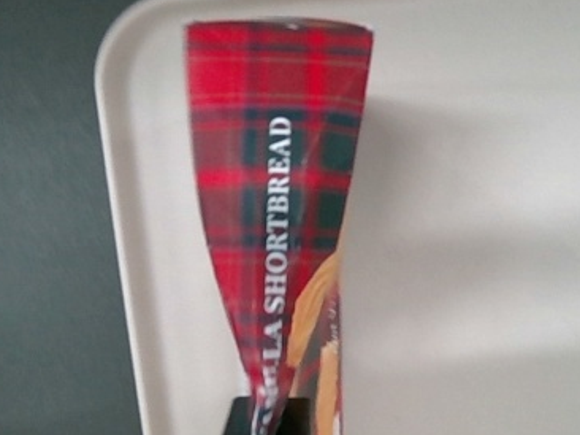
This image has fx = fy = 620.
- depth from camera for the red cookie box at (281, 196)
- Looks like 13.2 centimetres.
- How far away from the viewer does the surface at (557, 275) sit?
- Roughly 25.0 centimetres from the viewpoint.
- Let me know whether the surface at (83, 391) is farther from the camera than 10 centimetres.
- Yes.
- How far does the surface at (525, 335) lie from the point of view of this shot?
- Close to 25.1 centimetres.
